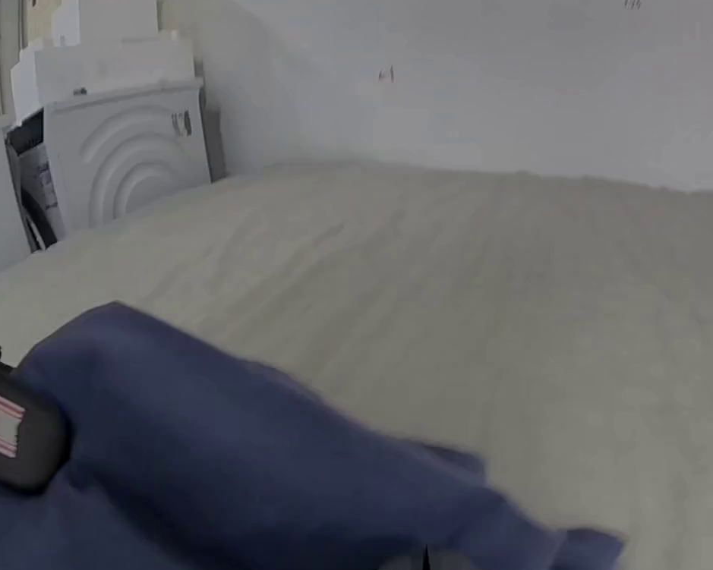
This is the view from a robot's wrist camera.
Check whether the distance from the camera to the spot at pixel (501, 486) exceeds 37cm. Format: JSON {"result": false}
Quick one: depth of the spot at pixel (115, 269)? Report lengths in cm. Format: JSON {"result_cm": 53.7}
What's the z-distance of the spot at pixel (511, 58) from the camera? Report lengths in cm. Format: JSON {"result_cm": 96.0}
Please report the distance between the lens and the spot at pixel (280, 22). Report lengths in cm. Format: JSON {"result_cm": 119.8}
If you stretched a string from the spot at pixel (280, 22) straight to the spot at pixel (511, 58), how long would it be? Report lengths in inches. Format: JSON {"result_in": 27.6}
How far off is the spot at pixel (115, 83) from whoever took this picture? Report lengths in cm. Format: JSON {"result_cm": 104.4}
